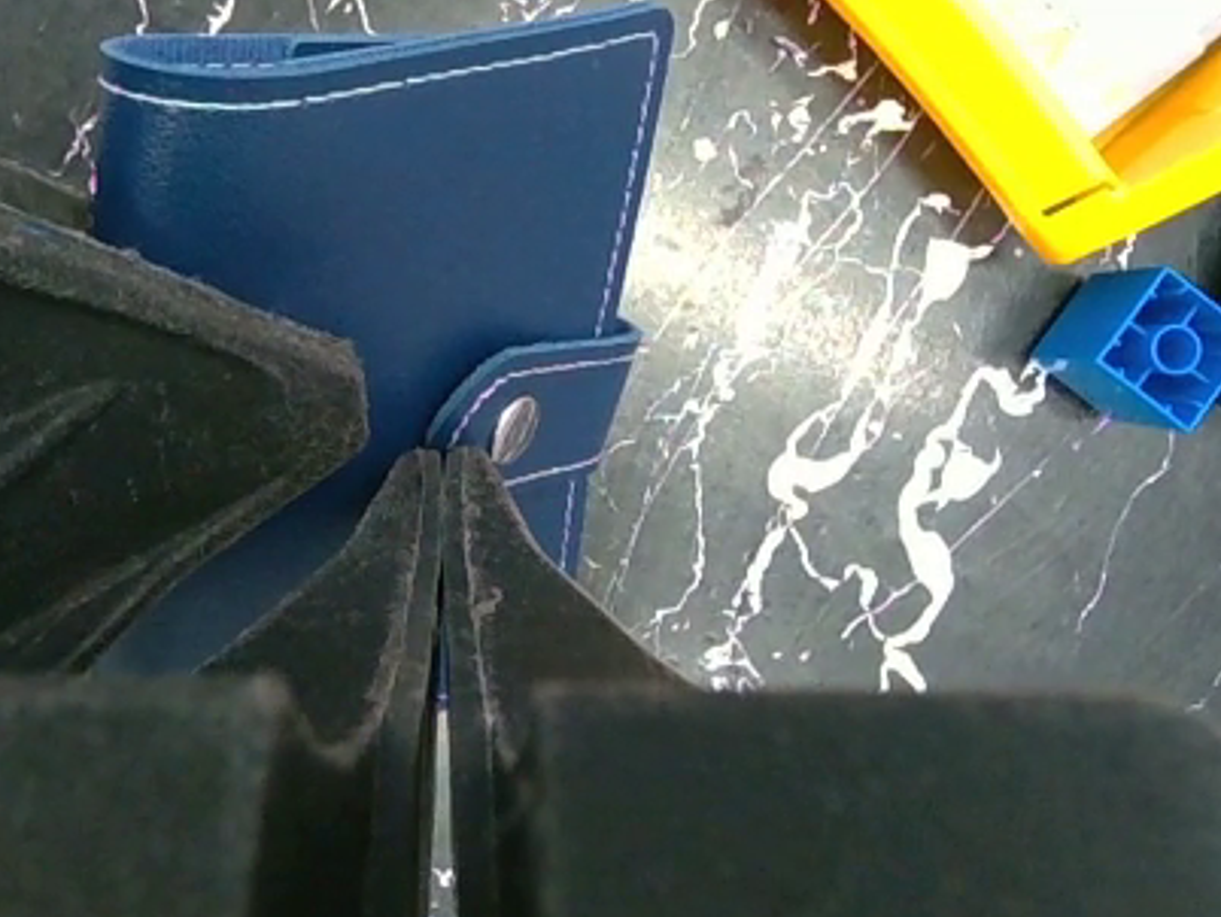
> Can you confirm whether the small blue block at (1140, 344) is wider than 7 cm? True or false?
False
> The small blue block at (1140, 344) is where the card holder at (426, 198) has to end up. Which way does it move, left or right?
Right
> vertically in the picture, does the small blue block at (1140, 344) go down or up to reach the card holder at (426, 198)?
Up
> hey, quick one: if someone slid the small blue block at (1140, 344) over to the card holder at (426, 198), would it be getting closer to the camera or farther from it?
Closer
